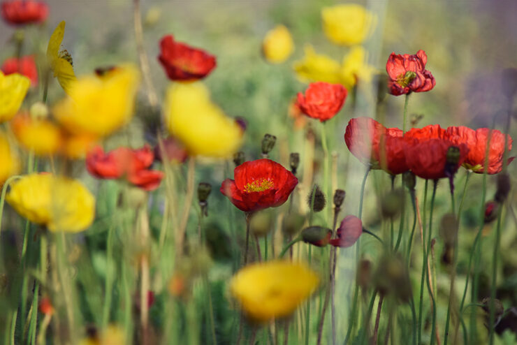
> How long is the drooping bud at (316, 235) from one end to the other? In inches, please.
About 1.0 inches.
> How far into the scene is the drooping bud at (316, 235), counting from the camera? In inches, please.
28.0 inches or so.
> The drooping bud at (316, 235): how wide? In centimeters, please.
About 1.6 centimeters across.
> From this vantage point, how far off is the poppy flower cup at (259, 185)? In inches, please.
Roughly 33.3 inches.
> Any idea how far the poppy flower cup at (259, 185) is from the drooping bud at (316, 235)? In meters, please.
Best guess: 0.148 meters.
